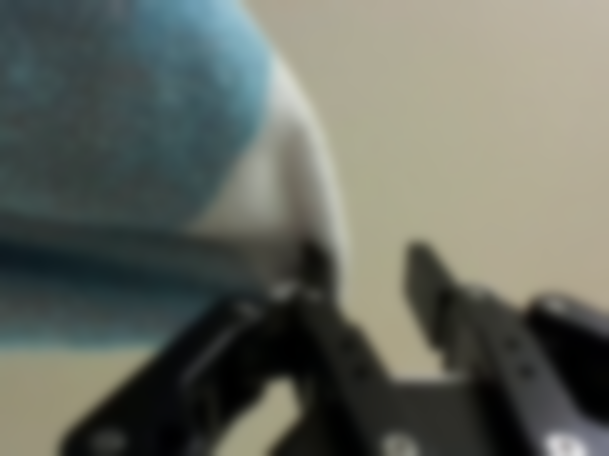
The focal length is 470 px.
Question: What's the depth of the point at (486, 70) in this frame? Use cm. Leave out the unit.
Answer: 61.8

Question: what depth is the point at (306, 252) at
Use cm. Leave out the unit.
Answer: 15.7

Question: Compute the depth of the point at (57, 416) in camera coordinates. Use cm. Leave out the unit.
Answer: 64.2

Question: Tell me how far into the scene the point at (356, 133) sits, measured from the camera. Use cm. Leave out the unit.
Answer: 61.2

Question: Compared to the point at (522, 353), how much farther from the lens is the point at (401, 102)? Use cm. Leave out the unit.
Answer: 51.5

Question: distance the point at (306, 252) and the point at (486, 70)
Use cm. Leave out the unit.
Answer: 56.0

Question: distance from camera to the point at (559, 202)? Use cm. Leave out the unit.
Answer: 67.9

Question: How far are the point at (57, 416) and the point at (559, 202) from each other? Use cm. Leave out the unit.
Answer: 77.4

